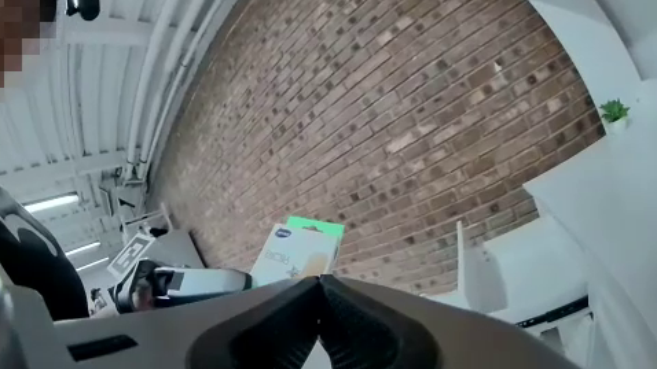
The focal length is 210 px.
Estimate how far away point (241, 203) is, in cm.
152.5
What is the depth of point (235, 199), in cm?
155.0
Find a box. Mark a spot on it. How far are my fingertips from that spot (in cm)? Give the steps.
Where the fingertips would meet: pixel (306, 271), depth ≈ 10.7 cm
Box: pixel (292, 253), depth ≈ 19.2 cm
Ahead = object depth - fingertip depth = 19.2 - 10.7 = 8.5 cm
Right of the fingertips ≈ -1.9 cm
Down from the fingertips ≈ 2.3 cm
Distance = sqrt(ahead^2 + right^2 + down^2) = sqrt(8.5^2 + (-1.9)^2 + 2.3^2) = 9.0 cm
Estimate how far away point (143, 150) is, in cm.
203.7
